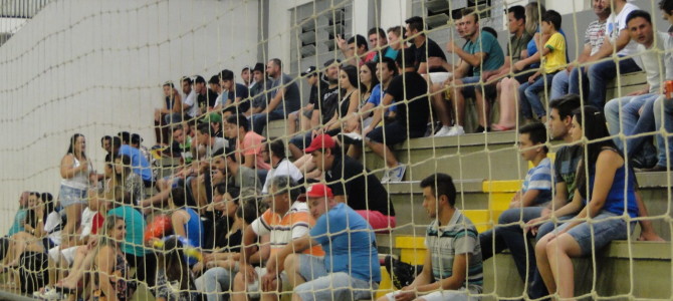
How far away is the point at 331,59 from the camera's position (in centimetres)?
1925

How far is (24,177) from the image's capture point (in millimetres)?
17219

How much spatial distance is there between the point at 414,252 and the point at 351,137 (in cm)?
254

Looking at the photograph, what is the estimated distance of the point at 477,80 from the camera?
43.4ft

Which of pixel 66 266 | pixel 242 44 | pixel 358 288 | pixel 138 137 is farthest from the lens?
pixel 242 44

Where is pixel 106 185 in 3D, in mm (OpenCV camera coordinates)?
(-1745, 263, 14831)

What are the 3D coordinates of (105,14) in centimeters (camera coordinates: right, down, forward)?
(-231, -136, 1955)

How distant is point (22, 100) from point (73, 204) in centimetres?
261

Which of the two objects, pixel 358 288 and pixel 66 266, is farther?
pixel 66 266

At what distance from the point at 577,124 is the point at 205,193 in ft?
19.1

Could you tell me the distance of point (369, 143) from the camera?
43.0 feet

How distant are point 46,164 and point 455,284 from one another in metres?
9.25

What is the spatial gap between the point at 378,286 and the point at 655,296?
2.36 metres

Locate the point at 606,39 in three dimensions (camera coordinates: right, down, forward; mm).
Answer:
(1569, -646, 11351)

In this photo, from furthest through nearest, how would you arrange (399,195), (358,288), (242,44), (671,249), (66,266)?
(242,44) → (66,266) → (399,195) → (358,288) → (671,249)

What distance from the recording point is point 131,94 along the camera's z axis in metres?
20.1

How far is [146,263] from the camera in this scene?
13250 millimetres

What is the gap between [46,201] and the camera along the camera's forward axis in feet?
53.7

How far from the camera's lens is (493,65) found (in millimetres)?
13408

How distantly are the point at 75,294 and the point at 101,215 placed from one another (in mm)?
992

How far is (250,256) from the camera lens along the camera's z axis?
1125 centimetres

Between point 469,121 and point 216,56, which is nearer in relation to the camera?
point 469,121

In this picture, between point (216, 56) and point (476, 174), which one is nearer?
point (476, 174)
